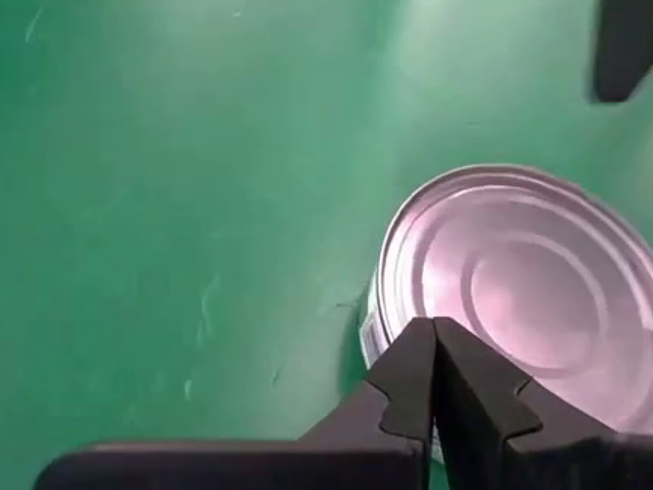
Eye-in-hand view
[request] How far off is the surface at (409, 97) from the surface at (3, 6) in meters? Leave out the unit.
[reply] 0.136
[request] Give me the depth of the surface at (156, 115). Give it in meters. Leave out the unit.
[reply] 0.161
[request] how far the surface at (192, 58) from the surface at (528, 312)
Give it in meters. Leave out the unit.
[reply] 0.138
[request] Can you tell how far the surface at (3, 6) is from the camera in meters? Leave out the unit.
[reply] 0.175
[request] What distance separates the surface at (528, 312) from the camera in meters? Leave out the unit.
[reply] 0.111
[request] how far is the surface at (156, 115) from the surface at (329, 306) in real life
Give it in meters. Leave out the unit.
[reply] 0.082
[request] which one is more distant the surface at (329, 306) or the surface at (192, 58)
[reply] surface at (192, 58)
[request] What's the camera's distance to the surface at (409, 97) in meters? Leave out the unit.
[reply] 0.179
